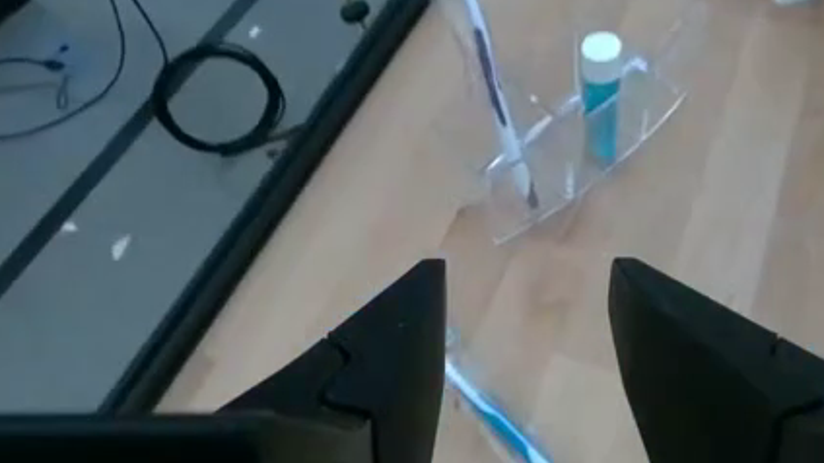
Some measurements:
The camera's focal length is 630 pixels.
Q: When adding a border on one side to centre the white cap at (601,45), which side gets the border, right or left?
A: left
B: right
A: B
Q: From the camera's view, which way should the gripper move to get away from the white cap at (601,45): left or right?
A: right
B: left
A: B
